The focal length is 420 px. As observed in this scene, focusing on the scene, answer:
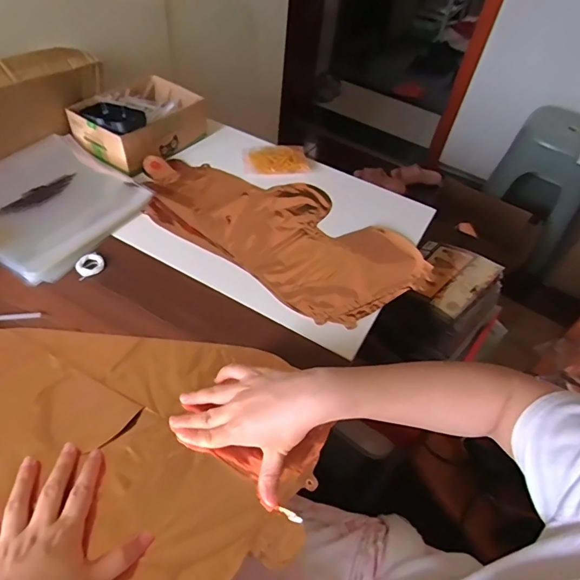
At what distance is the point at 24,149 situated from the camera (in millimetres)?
654

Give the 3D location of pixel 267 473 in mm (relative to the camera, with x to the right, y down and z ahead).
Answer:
(-20, 166, 385)

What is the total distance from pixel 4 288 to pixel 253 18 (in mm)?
1040

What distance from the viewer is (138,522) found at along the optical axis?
367 millimetres

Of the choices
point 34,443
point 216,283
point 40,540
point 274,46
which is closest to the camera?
point 40,540

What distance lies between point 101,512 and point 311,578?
0.250 meters

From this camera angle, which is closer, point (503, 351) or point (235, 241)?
point (235, 241)

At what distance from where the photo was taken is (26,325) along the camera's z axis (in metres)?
0.477

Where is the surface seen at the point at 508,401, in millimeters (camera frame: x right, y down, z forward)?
(204, 104, 397)

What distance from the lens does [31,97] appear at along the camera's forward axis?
23.55 inches

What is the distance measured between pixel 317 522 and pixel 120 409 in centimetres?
26.7

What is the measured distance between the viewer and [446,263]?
34.02 inches

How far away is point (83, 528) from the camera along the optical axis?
34.8 centimetres

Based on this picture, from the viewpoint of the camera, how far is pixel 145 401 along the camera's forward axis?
0.436 metres

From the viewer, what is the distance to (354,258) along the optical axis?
604mm

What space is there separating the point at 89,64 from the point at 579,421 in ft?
2.469

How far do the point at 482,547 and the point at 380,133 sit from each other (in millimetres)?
2189

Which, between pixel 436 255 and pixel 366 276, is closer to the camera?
pixel 366 276

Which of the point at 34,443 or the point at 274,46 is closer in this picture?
the point at 34,443

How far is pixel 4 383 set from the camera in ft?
1.402

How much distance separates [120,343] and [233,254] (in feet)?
0.615

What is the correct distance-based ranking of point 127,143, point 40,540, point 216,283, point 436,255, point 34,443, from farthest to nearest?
point 436,255 > point 127,143 > point 216,283 > point 34,443 > point 40,540

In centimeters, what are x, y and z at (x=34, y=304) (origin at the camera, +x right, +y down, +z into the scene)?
(-30.1, 1.7, 50.0)
